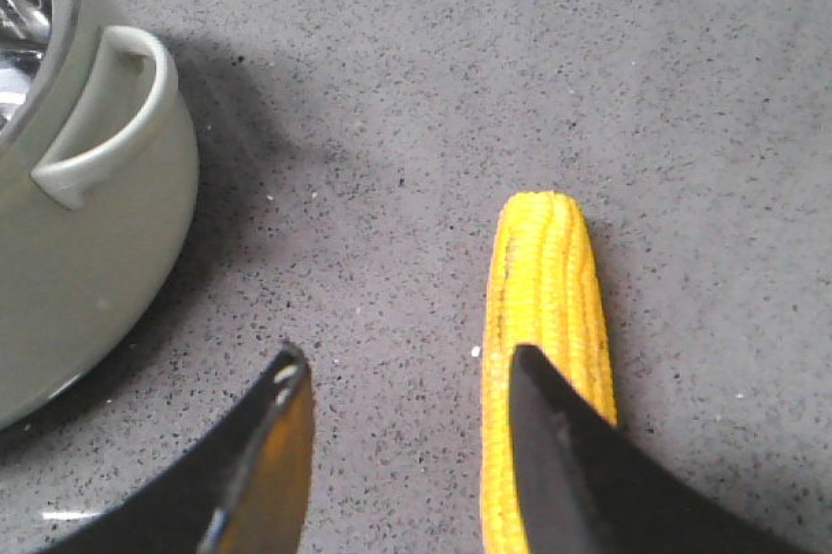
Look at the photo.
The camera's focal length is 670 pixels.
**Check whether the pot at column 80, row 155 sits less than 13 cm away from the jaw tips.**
No.

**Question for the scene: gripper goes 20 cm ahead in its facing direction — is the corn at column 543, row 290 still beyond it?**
No.

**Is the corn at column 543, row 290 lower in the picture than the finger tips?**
No.

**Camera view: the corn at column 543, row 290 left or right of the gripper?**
right

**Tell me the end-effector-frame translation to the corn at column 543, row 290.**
Right: 5.6 cm; down: 5.2 cm; forward: 13.9 cm.

